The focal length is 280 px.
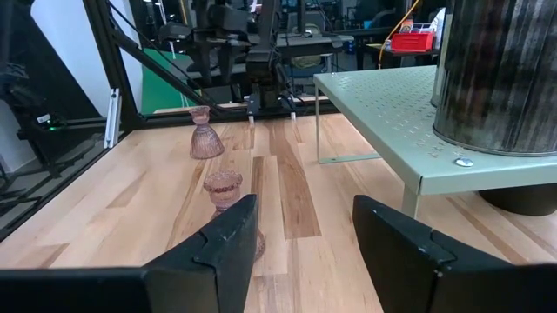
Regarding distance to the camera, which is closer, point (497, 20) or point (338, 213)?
point (497, 20)

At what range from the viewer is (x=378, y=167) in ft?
1.541

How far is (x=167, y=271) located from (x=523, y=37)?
0.599ft

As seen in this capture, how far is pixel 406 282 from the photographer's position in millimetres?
71

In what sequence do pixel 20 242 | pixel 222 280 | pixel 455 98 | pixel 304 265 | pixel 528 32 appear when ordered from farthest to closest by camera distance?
pixel 20 242 > pixel 304 265 > pixel 455 98 > pixel 528 32 > pixel 222 280

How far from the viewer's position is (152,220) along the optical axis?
1.255 feet

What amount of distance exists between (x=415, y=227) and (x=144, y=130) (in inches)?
30.12

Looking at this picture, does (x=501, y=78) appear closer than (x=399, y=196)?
Yes

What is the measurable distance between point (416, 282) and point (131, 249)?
1.150 ft

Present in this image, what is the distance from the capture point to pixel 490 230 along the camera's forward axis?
319 mm

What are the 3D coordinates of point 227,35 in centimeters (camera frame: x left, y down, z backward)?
(10.2, -22.7, -51.5)

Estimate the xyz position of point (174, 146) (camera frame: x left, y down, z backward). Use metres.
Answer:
(0.237, -0.027, -0.615)

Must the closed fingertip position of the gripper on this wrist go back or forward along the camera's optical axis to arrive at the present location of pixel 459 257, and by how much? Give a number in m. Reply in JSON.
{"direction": "back", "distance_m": 0.049}

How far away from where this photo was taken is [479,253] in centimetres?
6.3

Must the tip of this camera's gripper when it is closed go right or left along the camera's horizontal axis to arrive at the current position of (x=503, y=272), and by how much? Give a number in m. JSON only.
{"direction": "right", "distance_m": 0.024}

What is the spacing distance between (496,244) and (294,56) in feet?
3.178

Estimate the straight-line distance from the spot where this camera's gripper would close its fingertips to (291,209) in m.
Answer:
0.280

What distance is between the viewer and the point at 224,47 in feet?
1.730

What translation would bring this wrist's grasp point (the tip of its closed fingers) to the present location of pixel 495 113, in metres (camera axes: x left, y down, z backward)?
(-0.107, -0.044, -0.046)

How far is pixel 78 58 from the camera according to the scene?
2.179 m

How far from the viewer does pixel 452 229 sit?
0.325 m

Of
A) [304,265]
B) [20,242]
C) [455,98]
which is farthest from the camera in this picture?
[20,242]

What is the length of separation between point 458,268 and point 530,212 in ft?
1.256

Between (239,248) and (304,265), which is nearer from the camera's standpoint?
(239,248)

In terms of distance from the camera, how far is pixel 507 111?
0.152m

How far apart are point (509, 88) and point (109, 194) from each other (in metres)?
0.511

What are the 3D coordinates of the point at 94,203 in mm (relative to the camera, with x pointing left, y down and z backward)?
(290, 68, -431)
